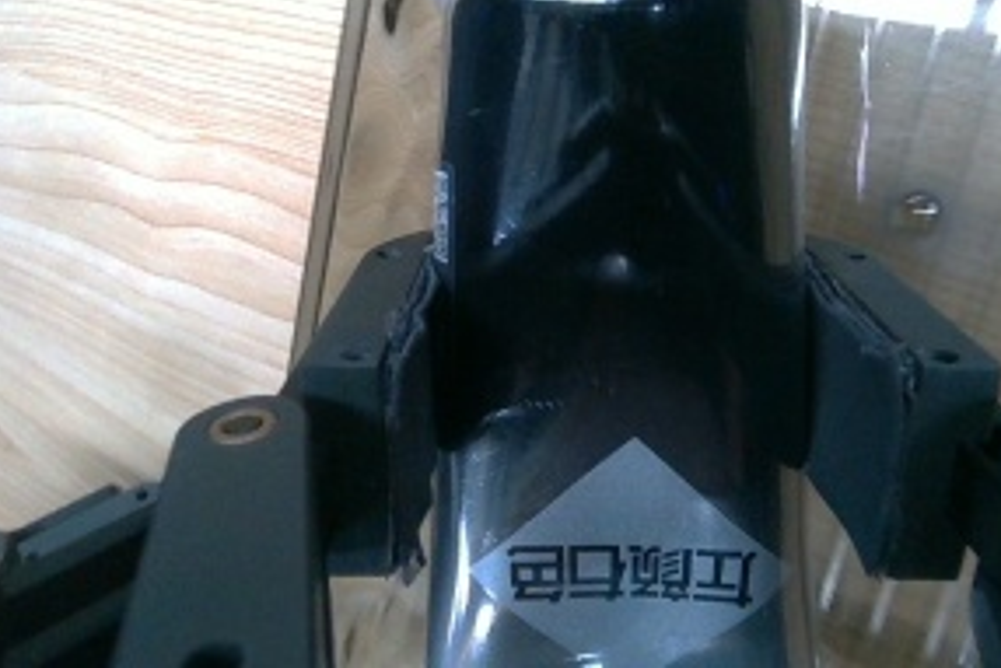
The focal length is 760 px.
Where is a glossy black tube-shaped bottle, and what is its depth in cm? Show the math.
Position in the image: (617, 323)
Edge pixels: (435, 248), (799, 248)
Size in the image = 799 - 435 = 364 px
True size ≈ 4.2 cm
Distance = focal length * true size / size in the image = 760 * 4.2 / 364 = 8.8 cm
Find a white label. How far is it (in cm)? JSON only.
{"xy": [628, 571], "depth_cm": 8.3}
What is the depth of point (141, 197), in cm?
23.6
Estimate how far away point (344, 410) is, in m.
0.073
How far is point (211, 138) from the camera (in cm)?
22.0
